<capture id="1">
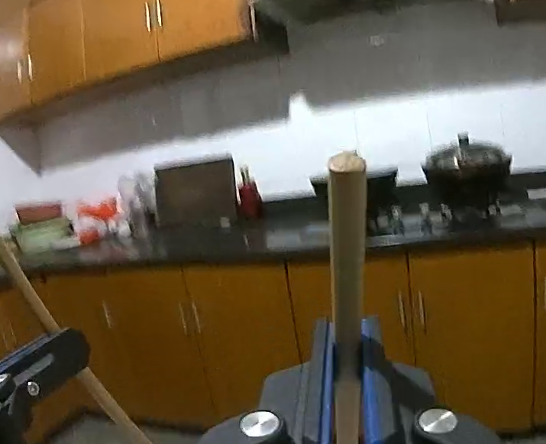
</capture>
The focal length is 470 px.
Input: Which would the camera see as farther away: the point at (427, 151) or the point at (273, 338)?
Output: Measured from the camera, the farther of the point at (427, 151) and the point at (273, 338) is the point at (427, 151).
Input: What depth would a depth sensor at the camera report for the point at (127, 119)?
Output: The point at (127, 119) is at a depth of 2.32 meters.
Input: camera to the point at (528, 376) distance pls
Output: The camera is separated from the point at (528, 376) by 1.28 meters.
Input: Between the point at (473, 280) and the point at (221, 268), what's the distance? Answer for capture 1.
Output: As the crow flies, the point at (473, 280) to the point at (221, 268) is 0.81 meters.
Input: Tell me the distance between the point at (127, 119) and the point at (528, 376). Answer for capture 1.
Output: The direct distance between the point at (127, 119) and the point at (528, 376) works out to 2.14 meters.
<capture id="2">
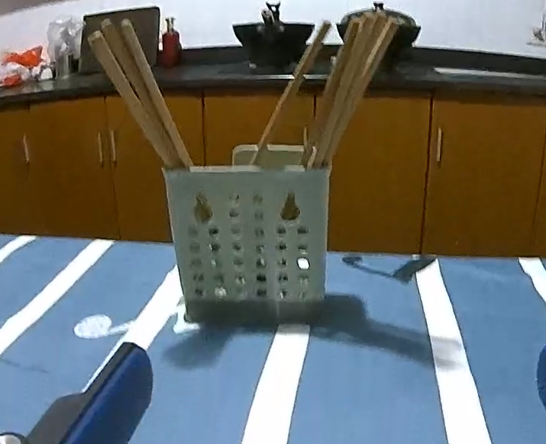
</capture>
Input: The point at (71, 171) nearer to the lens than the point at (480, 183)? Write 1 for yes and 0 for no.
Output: 0
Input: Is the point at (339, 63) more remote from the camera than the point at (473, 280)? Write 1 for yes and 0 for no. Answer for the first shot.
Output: 1
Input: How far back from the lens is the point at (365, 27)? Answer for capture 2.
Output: The point at (365, 27) sits 0.28 meters from the camera.
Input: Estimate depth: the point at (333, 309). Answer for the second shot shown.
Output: In camera coordinates, the point at (333, 309) has a depth of 0.44 meters.
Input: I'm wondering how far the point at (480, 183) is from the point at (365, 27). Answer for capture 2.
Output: The 3D distance between the point at (365, 27) and the point at (480, 183) comes to 1.38 meters.
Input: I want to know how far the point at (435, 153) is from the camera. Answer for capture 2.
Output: Judging by eye, the point at (435, 153) is 1.49 meters from the camera.
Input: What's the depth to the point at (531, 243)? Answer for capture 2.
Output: The z-distance from the camera to the point at (531, 243) is 1.54 meters.
